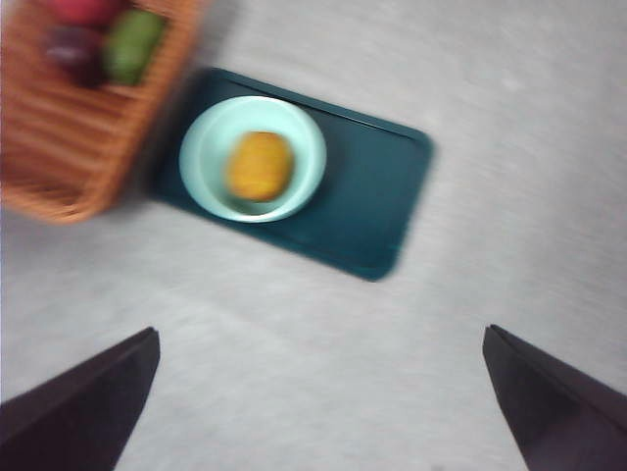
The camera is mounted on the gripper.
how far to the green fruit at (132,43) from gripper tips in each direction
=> Travel 18.3cm left, 8.8cm up and 36.5cm forward.
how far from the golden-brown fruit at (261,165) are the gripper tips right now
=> Estimated at 29.5cm.
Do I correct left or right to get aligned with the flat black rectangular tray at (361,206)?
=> Right, I think.
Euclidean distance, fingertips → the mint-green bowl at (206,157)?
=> Something like 32.2cm.
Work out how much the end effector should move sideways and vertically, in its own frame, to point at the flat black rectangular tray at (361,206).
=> You'd move 4.0cm right and 5.9cm down.
